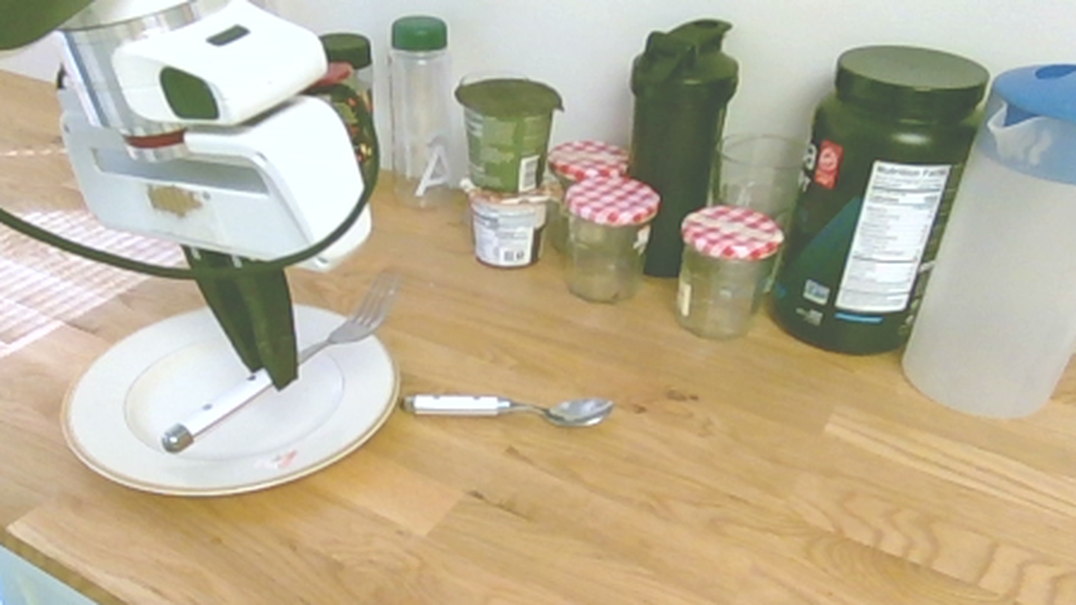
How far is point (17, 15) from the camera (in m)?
0.347
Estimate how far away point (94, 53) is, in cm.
43.0
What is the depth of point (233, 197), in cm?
47.1
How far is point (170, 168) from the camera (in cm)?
49.3
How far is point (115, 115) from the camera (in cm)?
44.8
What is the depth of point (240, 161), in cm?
45.6
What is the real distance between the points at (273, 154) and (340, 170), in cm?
3.7
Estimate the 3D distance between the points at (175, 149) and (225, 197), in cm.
3.8
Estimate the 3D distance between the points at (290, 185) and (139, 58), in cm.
8.5
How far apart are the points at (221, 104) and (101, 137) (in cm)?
13.3
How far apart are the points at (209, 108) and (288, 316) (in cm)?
15.2
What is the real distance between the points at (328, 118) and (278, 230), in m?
0.059
